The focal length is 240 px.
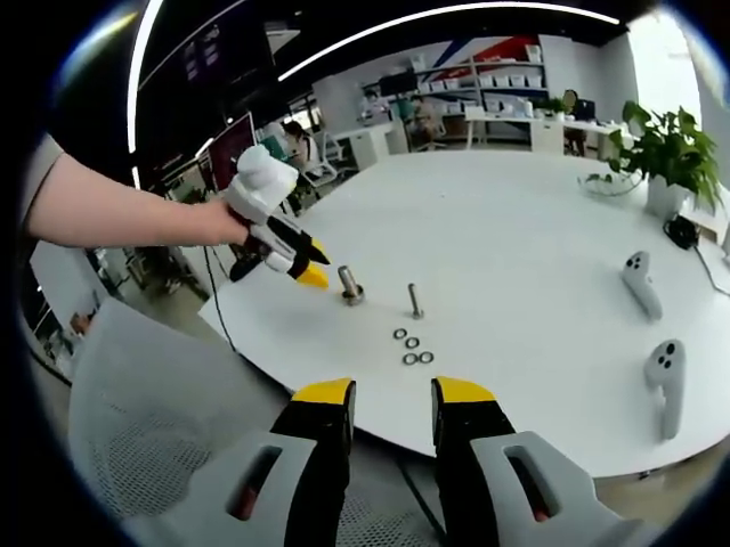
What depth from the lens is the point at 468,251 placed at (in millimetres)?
423

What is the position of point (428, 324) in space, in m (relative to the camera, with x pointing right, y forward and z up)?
(0.062, 0.323, -0.069)

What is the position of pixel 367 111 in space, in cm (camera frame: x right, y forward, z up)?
(-32.4, 439.6, 355.5)

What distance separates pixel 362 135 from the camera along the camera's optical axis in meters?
3.09

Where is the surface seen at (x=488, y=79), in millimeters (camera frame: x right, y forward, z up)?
(2077, 3229, 3827)

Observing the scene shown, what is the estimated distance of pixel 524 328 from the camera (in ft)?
0.89

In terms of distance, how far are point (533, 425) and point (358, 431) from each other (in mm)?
190

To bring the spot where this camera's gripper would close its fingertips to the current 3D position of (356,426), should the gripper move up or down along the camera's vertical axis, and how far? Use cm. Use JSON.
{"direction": "down", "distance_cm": 11.7}

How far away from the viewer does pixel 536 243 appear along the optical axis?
390 millimetres

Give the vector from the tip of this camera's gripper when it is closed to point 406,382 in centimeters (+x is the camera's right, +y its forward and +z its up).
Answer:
(1.7, 13.7, -7.2)

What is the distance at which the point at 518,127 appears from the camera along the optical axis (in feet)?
11.54

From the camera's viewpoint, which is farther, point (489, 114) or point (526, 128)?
point (526, 128)

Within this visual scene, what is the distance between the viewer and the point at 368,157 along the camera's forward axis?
325.8 centimetres

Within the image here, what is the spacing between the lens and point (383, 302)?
1.240 ft

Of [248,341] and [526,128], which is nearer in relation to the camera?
[248,341]

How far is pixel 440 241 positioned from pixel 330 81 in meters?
6.15

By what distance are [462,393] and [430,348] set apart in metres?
0.21

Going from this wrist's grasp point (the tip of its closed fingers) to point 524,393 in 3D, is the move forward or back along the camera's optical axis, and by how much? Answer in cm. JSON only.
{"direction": "forward", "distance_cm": 8.1}

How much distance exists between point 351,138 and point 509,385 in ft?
12.20

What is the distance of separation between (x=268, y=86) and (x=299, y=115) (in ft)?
5.23

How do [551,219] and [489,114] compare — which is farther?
[489,114]

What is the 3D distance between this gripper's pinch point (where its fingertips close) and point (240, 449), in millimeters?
96

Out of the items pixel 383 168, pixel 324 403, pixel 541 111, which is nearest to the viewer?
pixel 324 403

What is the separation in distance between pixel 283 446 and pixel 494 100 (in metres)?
5.38

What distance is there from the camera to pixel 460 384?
0.09m

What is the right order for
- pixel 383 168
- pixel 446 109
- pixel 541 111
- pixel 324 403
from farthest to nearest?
pixel 446 109 → pixel 541 111 → pixel 383 168 → pixel 324 403

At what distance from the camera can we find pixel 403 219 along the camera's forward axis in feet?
1.90
